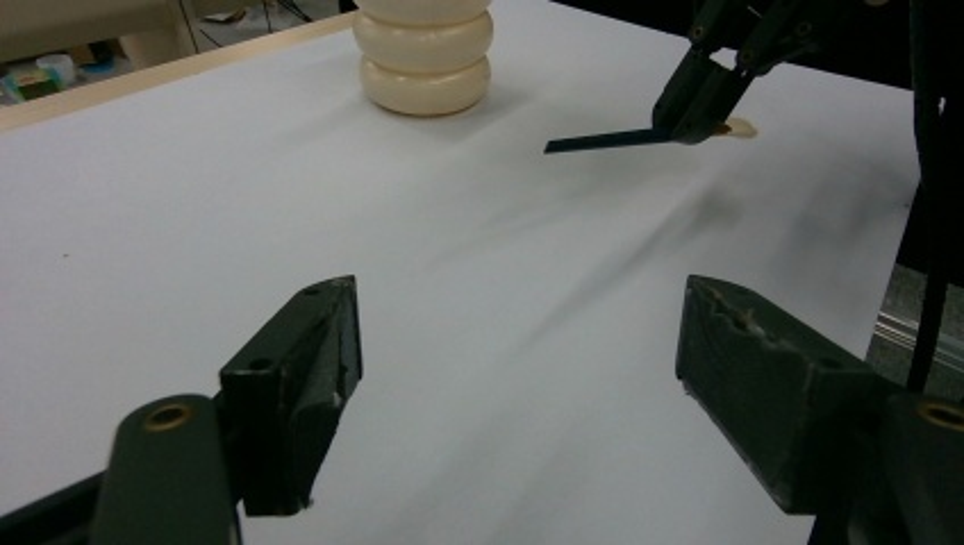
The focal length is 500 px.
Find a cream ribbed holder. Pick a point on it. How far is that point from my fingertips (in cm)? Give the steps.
Where the fingertips would meet: at (524, 305), depth ≈ 11.4 cm
Cream ribbed holder: at (424, 39), depth ≈ 33.1 cm
Ahead = object depth − fingertip depth = 33.1 − 11.4 = 21.7 cm
Right of the fingertips ≈ -4.9 cm
Down from the fingertips ≈ -16.4 cm
Straight-line distance = √(ahead² + right² + down²) = √(21.7² + (-4.9)² + (-16.4)²) = 27.6 cm
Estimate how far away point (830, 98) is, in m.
0.428
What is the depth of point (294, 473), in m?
0.072
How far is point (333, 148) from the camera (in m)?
0.340
